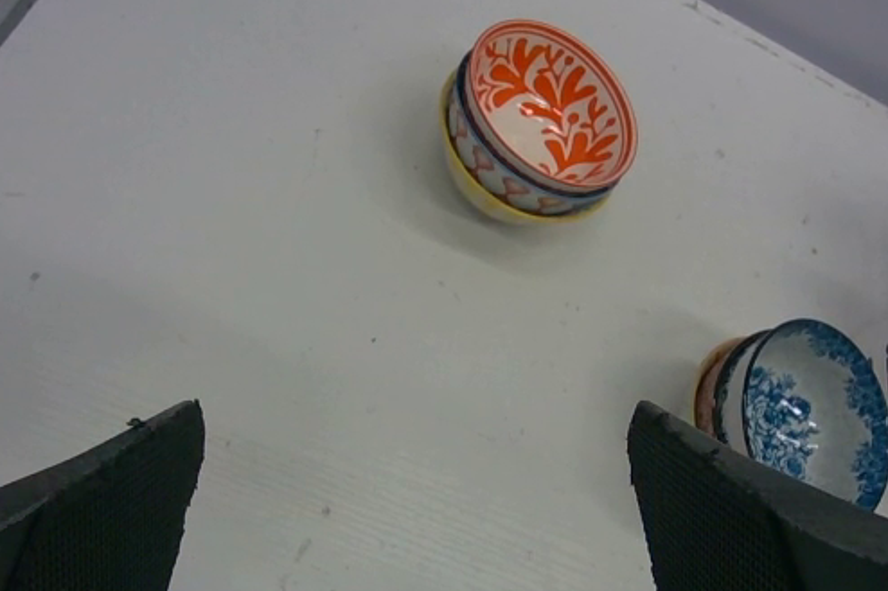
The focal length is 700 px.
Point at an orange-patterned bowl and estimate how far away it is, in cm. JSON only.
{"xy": [549, 105], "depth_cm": 45.4}
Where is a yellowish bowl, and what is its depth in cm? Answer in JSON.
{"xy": [493, 205], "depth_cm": 40.9}
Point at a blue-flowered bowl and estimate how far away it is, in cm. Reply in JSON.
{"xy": [816, 419], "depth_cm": 43.3}
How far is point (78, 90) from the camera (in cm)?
40.0
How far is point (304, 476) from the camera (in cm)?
36.9
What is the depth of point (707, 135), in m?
0.563
